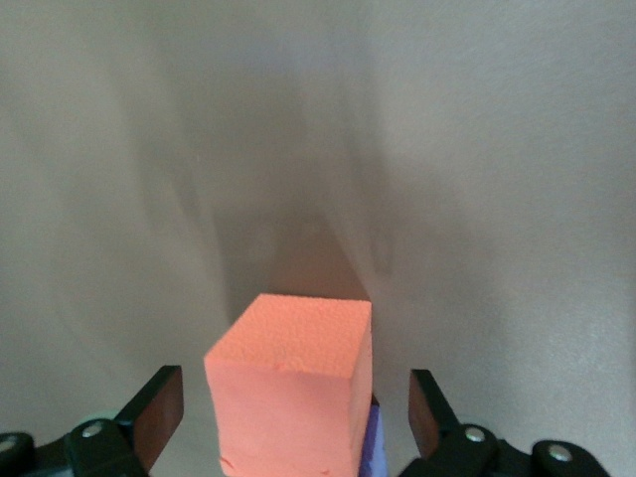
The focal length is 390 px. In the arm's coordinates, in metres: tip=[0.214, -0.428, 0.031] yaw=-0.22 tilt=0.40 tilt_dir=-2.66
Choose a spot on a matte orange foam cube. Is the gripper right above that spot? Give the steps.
Matte orange foam cube: at (288, 372)
Where the gripper would land: (296, 388)
Gap right in the picture: about 0.005 m, ignoring height (the point only appears left of the landing spot because of the viewpoint)
Gap up in the picture: about 0.026 m
Picture right, in the arm's axes = (cos(yaw), sin(yaw)) = (cos(-0.22), sin(-0.22)) = (0.976, -0.218)
Picture up, in the arm's axes = (-sin(yaw), cos(yaw)) = (0.218, 0.976)
Move = gap right * picture right + gap up * picture up = 0.005 * (0.976, -0.218) + 0.026 * (0.218, 0.976) = (0.011, 0.024) m
Target = tip + move = (0.214, -0.428) + (0.011, 0.024) = (0.225, -0.404) m
Length of the move = sqrt(0.011^2 + 0.024^2) = 0.026 m
Lined up (within 0.02 m)? 0.026 >= 0.02, so no
